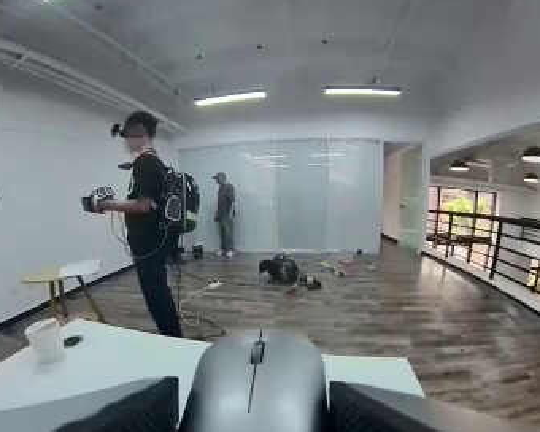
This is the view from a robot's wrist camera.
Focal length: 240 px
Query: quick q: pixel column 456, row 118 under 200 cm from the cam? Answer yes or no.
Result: no
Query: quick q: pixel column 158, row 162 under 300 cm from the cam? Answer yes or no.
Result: yes
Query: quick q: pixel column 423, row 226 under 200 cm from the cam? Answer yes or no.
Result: no
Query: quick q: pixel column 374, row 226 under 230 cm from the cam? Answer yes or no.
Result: no
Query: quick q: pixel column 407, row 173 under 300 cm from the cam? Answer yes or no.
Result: no
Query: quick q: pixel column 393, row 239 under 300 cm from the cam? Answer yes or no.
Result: no
